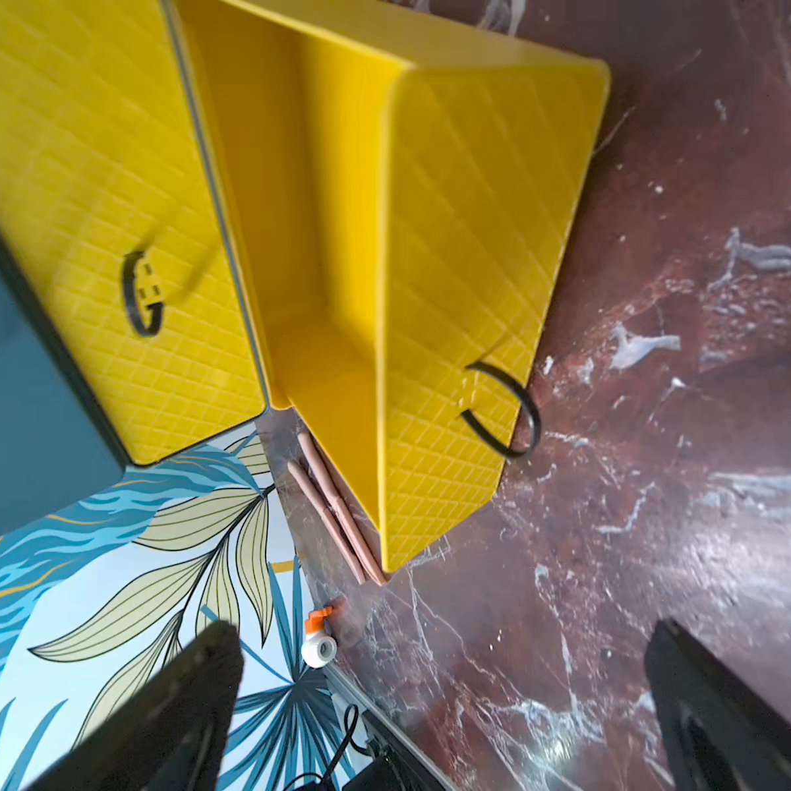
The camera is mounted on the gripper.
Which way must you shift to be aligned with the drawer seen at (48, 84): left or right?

left

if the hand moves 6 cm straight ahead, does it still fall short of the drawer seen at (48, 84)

Yes.

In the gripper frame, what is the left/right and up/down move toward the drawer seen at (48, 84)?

12.3 cm to the left; 10.5 cm up.

